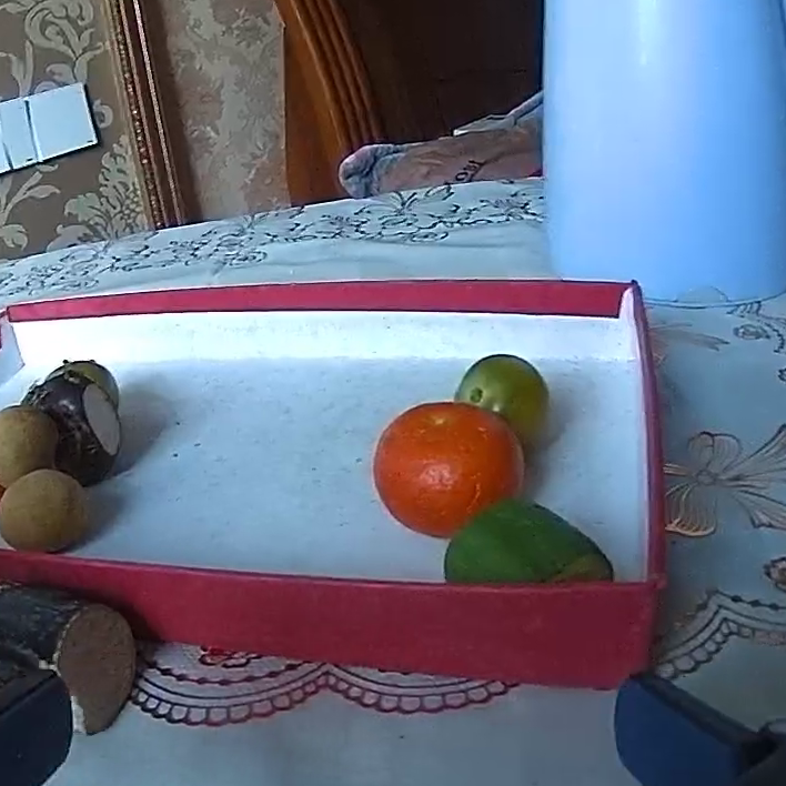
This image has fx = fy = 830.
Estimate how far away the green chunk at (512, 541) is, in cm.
20.5
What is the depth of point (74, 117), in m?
0.98
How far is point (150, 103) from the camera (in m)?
1.05
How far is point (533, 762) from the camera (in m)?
0.17
